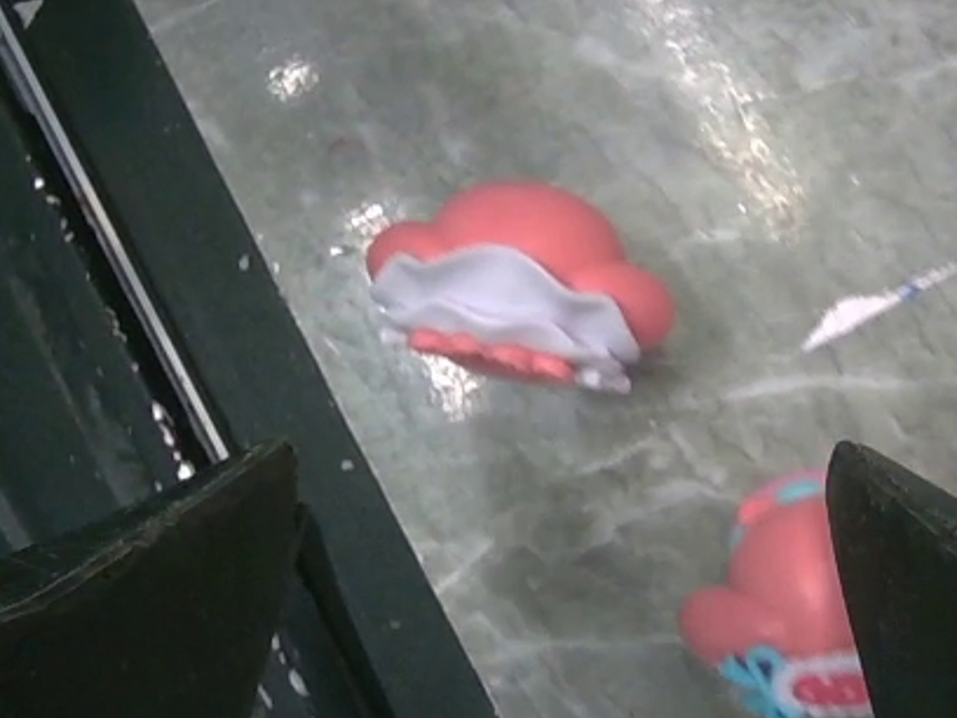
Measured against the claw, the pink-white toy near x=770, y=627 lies right.
